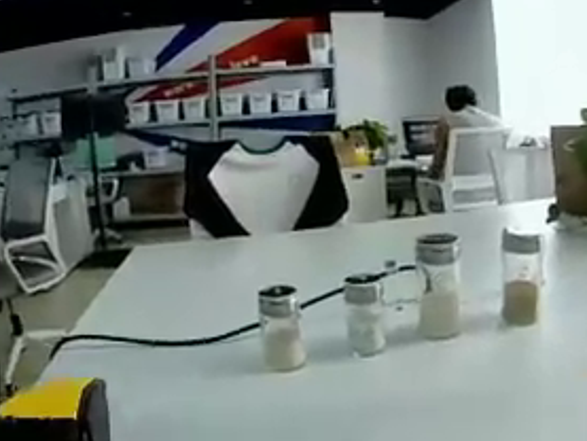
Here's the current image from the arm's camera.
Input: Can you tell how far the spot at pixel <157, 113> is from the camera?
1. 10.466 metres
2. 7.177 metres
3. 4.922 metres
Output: 3
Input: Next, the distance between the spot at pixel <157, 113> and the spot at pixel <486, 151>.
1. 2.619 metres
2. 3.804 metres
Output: 2
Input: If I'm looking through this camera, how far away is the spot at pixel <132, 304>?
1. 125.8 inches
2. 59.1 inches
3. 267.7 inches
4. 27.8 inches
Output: 4
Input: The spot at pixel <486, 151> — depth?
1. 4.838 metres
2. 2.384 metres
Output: 2
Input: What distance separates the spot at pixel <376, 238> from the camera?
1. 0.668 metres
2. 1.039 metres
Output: 2
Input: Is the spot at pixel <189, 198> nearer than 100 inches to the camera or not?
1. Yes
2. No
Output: 1
